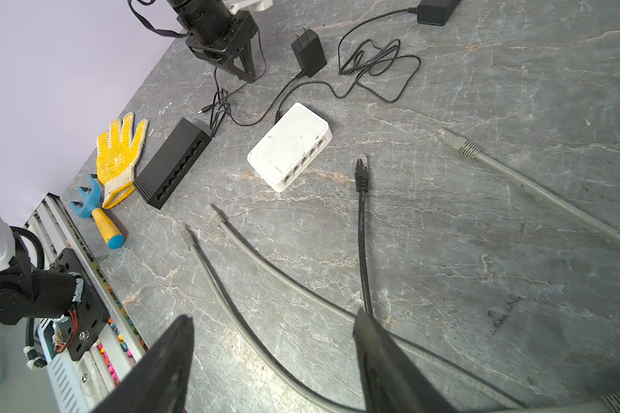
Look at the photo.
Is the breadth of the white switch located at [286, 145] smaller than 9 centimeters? Yep.
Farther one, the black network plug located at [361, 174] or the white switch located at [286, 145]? white switch
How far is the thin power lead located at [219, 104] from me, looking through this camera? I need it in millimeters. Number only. 475
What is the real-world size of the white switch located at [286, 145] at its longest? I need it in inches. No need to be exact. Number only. 4
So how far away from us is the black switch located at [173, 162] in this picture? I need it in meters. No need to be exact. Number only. 0.42
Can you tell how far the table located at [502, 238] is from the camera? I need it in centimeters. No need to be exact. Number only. 22
